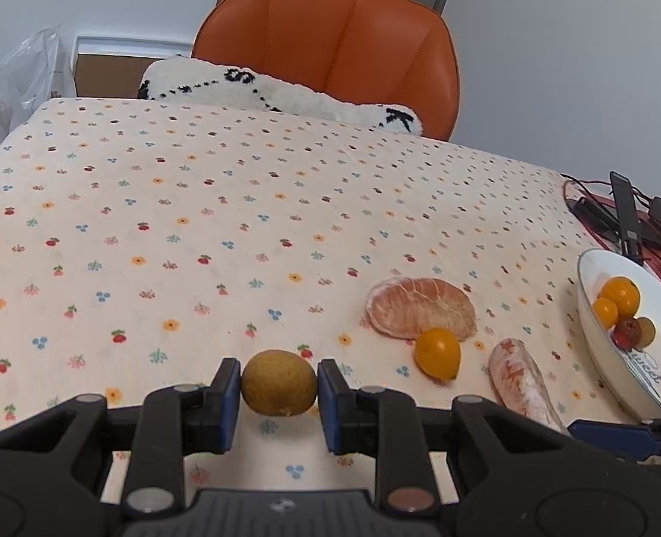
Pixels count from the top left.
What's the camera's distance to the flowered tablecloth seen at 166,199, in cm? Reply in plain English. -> Along the camera's viewing axis, the flowered tablecloth seen at 166,199 is 27.7 centimetres out.
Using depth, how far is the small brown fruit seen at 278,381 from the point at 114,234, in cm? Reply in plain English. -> The distance from the small brown fruit seen at 278,381 to the point at 114,234 is 15.2 centimetres.
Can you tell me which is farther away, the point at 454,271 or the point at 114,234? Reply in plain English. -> Measured from the camera, the farther of the point at 454,271 and the point at 114,234 is the point at 454,271.
